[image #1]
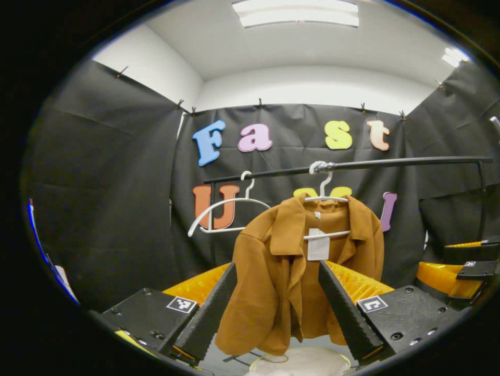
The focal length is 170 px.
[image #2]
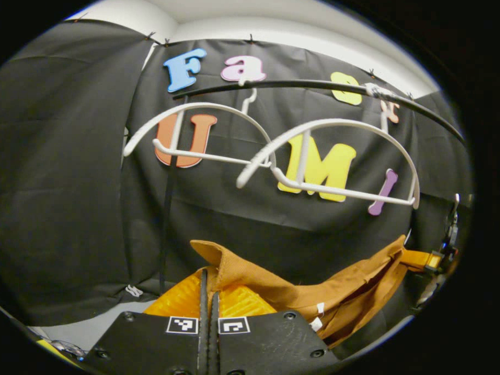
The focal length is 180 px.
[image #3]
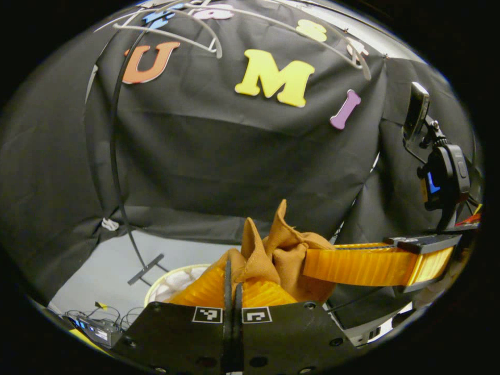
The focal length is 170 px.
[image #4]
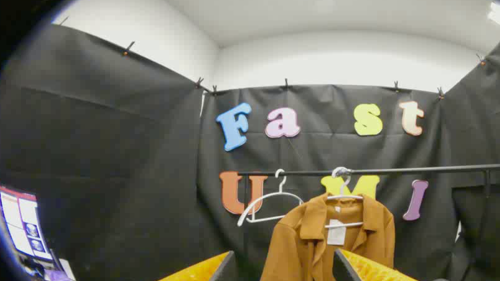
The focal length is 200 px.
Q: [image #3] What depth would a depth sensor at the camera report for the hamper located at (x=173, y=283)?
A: Roughly 42.4 centimeters
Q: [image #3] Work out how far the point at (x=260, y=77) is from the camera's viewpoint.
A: Roughly 57.4 centimeters
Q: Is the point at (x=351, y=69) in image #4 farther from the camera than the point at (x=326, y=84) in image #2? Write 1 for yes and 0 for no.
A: 1
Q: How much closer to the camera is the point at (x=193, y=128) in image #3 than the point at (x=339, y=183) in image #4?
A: 28.3 centimeters
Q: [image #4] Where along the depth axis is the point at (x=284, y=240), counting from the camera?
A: Roughly 43.3 centimeters
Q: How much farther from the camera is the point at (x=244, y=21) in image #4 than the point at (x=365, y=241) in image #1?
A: 156.4 centimeters
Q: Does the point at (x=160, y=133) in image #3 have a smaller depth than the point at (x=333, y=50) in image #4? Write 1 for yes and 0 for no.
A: 1
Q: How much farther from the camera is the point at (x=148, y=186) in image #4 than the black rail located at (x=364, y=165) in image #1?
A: 65.4 centimeters
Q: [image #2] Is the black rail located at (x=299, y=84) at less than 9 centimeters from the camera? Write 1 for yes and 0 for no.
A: 0
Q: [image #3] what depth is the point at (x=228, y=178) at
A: Roughly 84.9 centimeters
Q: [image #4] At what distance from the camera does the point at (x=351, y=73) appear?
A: Roughly 146.1 centimeters
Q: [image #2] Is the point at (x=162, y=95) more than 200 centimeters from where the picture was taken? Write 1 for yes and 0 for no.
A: 0
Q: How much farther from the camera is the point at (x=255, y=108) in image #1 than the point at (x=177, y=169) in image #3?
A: 27.9 centimeters
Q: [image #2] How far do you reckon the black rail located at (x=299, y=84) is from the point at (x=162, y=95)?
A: Roughly 77.8 centimeters
